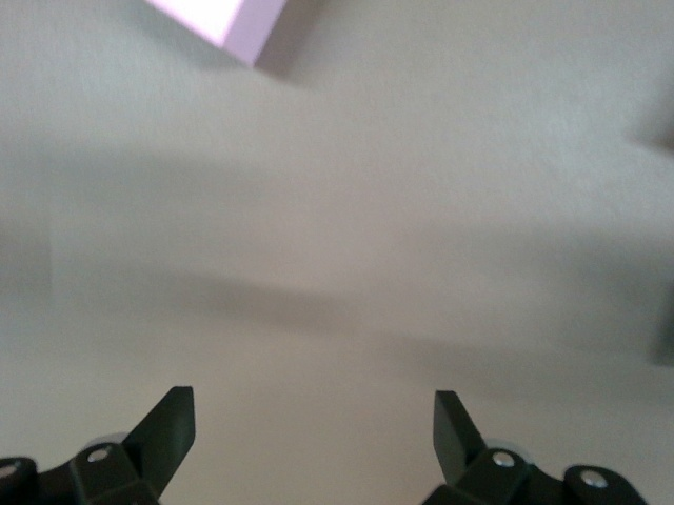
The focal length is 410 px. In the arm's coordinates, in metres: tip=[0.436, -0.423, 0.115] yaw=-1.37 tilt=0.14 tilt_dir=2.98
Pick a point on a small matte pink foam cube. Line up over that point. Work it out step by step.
Small matte pink foam cube: pixel (235, 25)
Spot straight below the gripper: (334, 308)
Gap right in the image: about -0.040 m
Gap up in the image: about 0.162 m
Image right, in the arm's axes = (cos(yaw), sin(yaw)) = (cos(-1.37), sin(-1.37)) = (0.199, -0.980)
Image up, in the arm's axes = (-sin(yaw), cos(yaw)) = (0.980, 0.199)
Move = gap right * image right + gap up * image up = -0.040 * (0.199, -0.980) + 0.162 * (0.980, 0.199) = (0.151, 0.071) m
Target = tip + move = (0.436, -0.423) + (0.151, 0.071) = (0.587, -0.352) m
Length of the move = sqrt(0.151^2 + 0.071^2) = 0.167 m
Lined up to begin with (within 0.02 m)? 0.167 >= 0.02, so no
